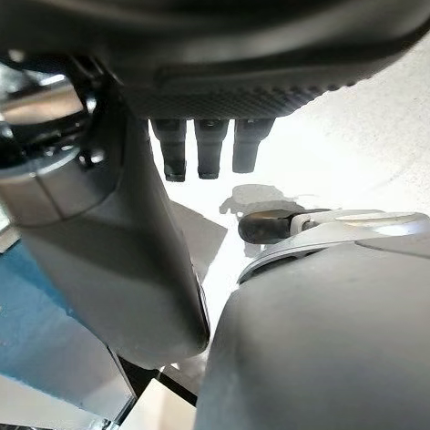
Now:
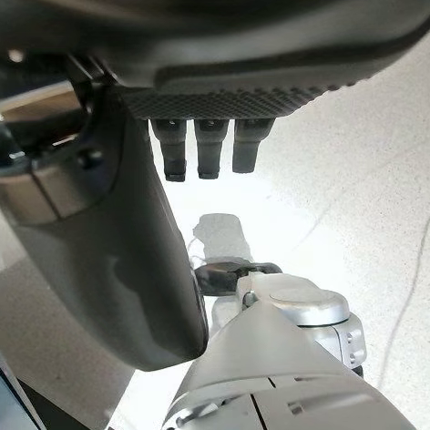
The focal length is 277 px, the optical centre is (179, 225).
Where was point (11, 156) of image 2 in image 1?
on the gripper
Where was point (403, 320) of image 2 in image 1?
out of view
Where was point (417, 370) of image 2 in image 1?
out of view
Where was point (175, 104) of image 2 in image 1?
on the gripper
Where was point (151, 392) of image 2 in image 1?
hidden
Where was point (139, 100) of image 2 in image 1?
on the gripper
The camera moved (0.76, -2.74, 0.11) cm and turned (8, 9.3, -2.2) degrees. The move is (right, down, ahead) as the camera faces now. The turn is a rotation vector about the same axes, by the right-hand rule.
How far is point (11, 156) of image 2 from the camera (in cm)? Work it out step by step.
Same point in image 1: it moves with the camera, so can't triangulate
Estimated depth ≈ 5.7 cm
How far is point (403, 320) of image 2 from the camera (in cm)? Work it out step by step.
Same point in image 1: out of view, so can't triangulate
Estimated depth ≈ 58.1 cm
